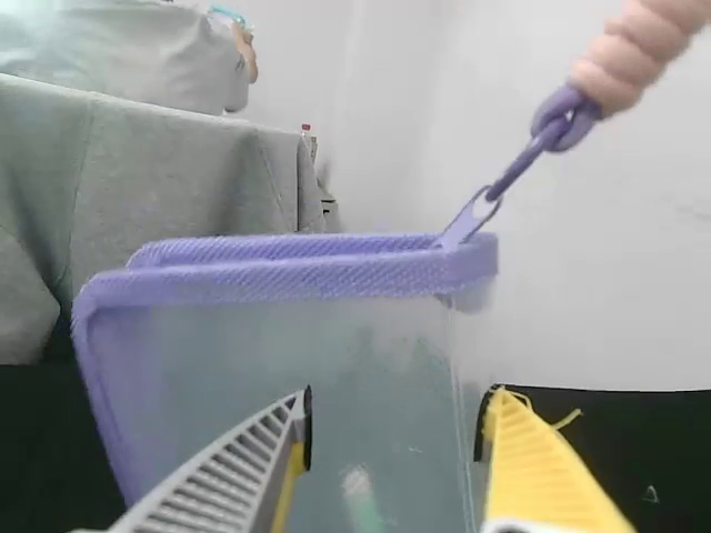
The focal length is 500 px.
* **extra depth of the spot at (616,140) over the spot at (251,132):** 41.6 cm
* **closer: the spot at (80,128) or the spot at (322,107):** the spot at (80,128)
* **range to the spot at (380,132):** 217.6 cm
